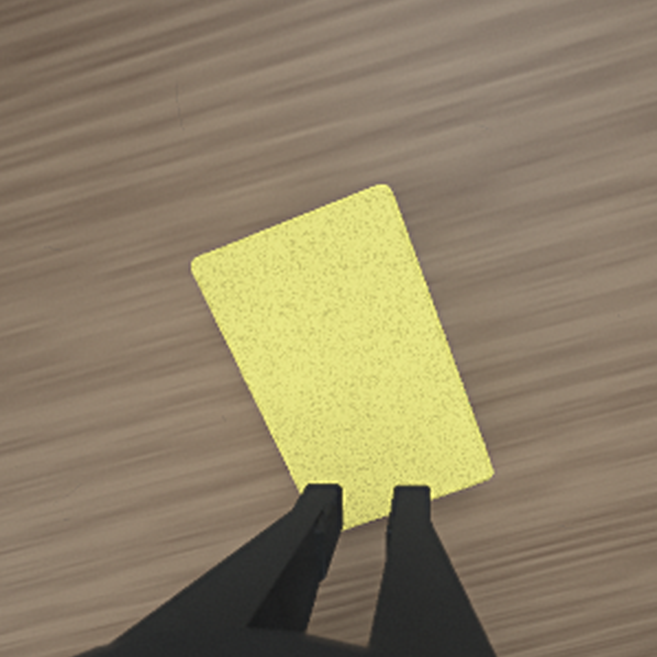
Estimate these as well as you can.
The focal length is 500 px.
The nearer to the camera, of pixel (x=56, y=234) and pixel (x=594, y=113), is pixel (x=594, y=113).
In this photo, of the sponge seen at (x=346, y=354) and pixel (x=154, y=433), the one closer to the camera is the sponge seen at (x=346, y=354).
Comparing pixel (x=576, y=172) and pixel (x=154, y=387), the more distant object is pixel (x=154, y=387).
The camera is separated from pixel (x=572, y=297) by 19.6 cm.
